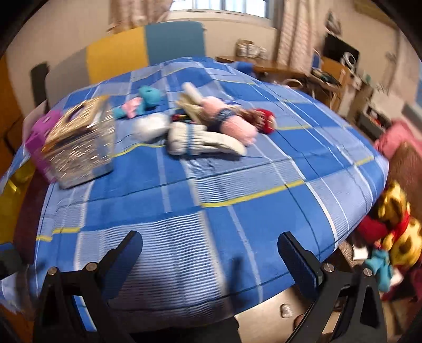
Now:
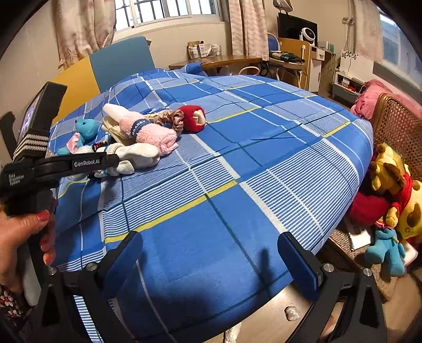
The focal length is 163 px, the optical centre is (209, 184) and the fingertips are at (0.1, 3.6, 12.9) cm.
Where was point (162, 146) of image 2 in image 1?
[248, 138]
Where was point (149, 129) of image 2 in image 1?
[236, 121]
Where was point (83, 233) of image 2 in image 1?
[170, 195]
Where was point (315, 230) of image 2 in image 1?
[346, 228]
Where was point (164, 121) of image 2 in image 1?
[244, 116]
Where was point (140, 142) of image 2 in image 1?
[228, 130]
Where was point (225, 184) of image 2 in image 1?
[297, 181]
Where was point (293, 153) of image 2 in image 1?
[336, 171]
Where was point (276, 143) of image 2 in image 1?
[325, 160]
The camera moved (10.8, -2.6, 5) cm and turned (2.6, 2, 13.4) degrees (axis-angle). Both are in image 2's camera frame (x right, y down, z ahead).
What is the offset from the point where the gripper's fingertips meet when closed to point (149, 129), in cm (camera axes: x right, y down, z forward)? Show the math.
Match in image 1: (236, 121)
Lens distortion: too large to triangulate
Depth by eye ≈ 22.8 cm
Right of the camera ≈ -9.2 cm
Down from the camera ≈ -8.6 cm
From the fingertips = (right, down, depth) − fingertips = (-9.2, -8.6, 22.8) − (0.1, 3.6, 12.9) = (-9.3, -12.2, 9.9) cm
If I closed now, would that point be between the fingertips? no
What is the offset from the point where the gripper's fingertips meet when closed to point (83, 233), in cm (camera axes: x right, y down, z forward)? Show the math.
Match in image 1: (170, 195)
Lens distortion: too large to triangulate
Depth by eye ≈ 15.8 cm
Right of the camera ≈ -16.4 cm
Down from the camera ≈ 6.3 cm
From the fingertips = (right, down, depth) − fingertips = (-16.4, 6.3, 15.8) − (0.1, 3.6, 12.9) = (-16.5, 2.7, 2.9) cm
If I closed now, would that point be between the fingertips? no
